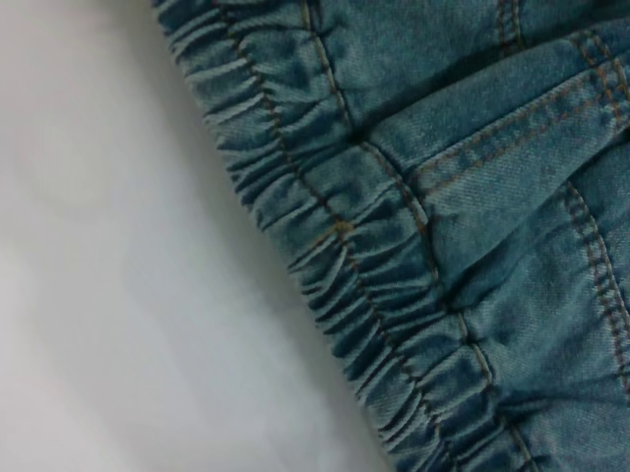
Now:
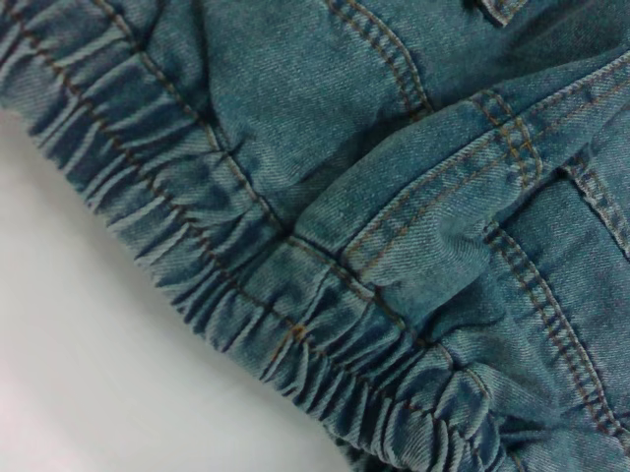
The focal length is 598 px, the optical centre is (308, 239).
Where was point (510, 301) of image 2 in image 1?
[568, 252]
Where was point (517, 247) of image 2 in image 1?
[580, 199]
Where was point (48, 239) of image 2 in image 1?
[119, 97]
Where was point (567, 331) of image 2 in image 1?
[615, 293]
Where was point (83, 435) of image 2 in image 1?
[125, 306]
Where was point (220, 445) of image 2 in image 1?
[260, 342]
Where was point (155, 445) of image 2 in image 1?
[195, 330]
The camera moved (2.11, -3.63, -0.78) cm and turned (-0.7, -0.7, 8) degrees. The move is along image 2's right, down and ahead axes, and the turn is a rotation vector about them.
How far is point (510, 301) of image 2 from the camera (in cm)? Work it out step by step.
Same point in image 1: (568, 252)
Lens distortion: small
With the camera's turn undone = (568, 252) rotated by (0.7, 0.7, -8) degrees = (576, 208)
Disparity in y = 208 − 301 = -93 px
Pixels from centre = 208 − 239 = -31 px
Depth = (focal length × move down − pixels from centre × move ahead) ÷ disparity = (598 × (-3.63) − (-31) × (-0.78)) ÷ (-93) = (-2170.74 − 24.18) ÷ (-93) = -2194.92 ÷ (-93) = 23.6 cm
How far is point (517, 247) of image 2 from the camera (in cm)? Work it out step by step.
Same point in image 1: (580, 199)
Lens distortion: small
With the camera's turn undone = (580, 199) rotated by (0.7, 0.7, -8) degrees = (580, 153)
Disparity in y = 153 − 247 = -94 px
Pixels from centre = 153 − 239 = -86 px
Depth = (focal length × move down − pixels from centre × move ahead) ÷ disparity = (598 × (-3.63) − (-86) × (-0.78)) ÷ (-94) = (-2170.74 − 67.08) ÷ (-94) = -2237.82 ÷ (-94) = 23.8 cm
